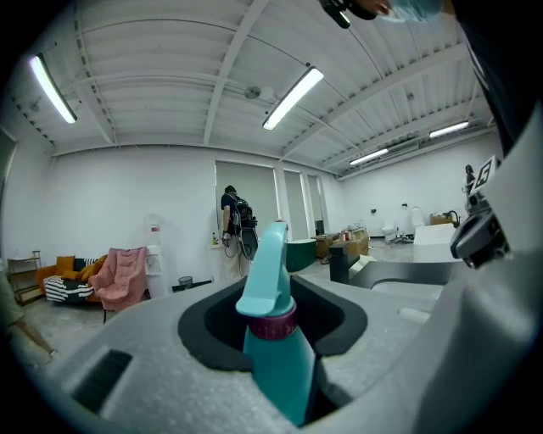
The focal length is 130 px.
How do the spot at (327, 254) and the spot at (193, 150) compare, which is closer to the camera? spot at (193, 150)
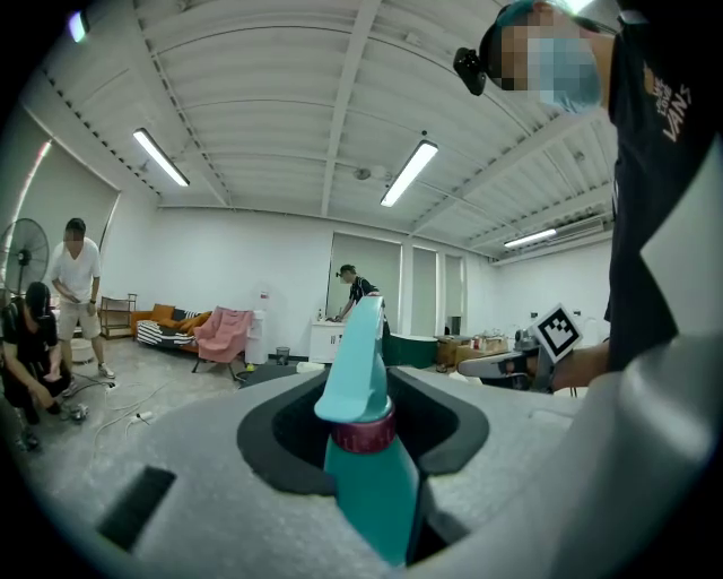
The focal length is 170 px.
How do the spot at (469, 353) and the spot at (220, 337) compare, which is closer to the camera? spot at (220, 337)
